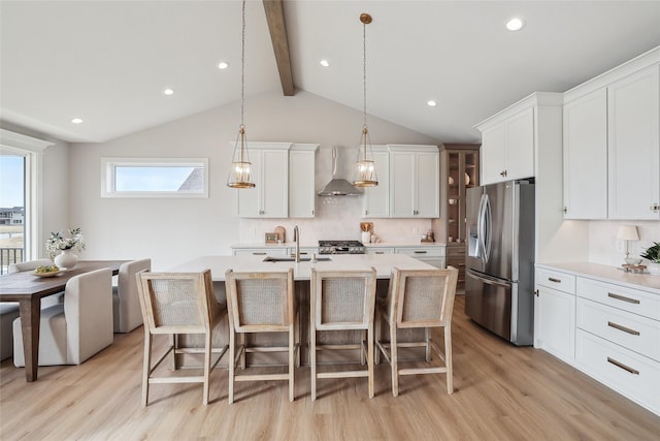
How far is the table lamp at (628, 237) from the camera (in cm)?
278.5
